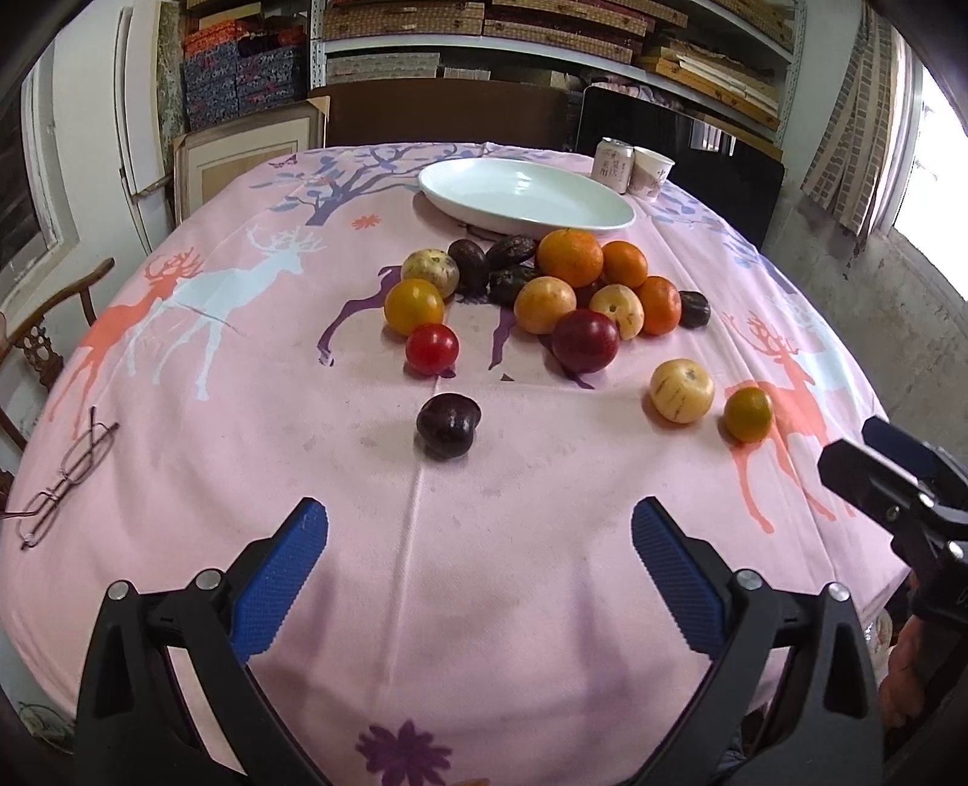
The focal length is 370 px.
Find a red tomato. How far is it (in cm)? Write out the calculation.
Position in the image: (431, 349)
Endpoints: (405, 350), (459, 350)
Size in the image = 459 - 405 = 54 px
Physical size ≈ 3.1 cm
Distance = focal length * physical size / size in the image = 370 * 3.1 / 54 = 21.2 cm
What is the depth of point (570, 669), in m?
0.115
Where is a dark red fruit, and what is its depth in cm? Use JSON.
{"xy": [584, 340], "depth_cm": 20.8}
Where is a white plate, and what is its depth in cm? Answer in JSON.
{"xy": [527, 196], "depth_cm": 43.0}
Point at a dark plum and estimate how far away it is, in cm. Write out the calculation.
Position in the image: (448, 425)
Endpoints: (416, 416), (474, 435)
Size in the image = sqrt((474 - 416)^2 + (435 - 416)^2) = 61 px
Physical size ≈ 2.9 cm
Distance = focal length * physical size / size in the image = 370 * 2.9 / 61 = 17.6 cm
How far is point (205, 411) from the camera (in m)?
0.177
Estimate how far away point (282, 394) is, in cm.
19.6
